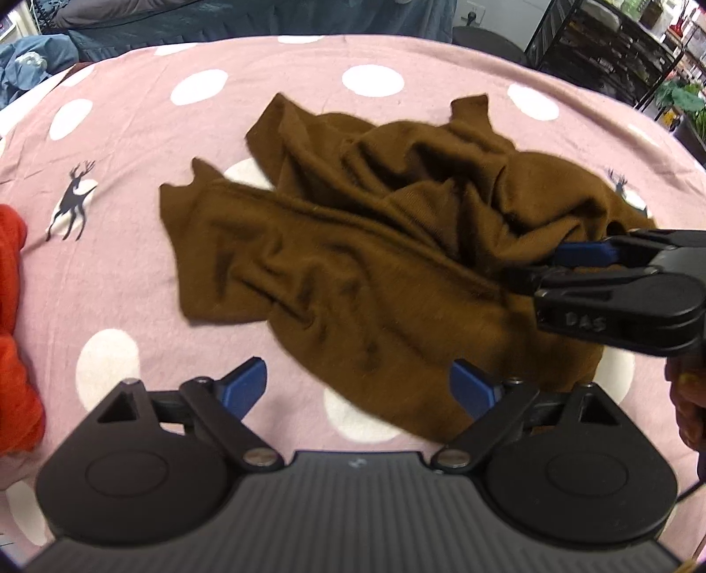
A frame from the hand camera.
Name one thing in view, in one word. Cloth
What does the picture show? A crumpled brown cloth lies on a pink sheet with white spots and deer, with dark gripper fingers with blue pads at the bottom and another gripper reaching in from the right.
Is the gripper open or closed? It's open
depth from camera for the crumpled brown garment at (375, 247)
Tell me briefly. Around 21.2 cm.
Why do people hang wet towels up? So they dry faster
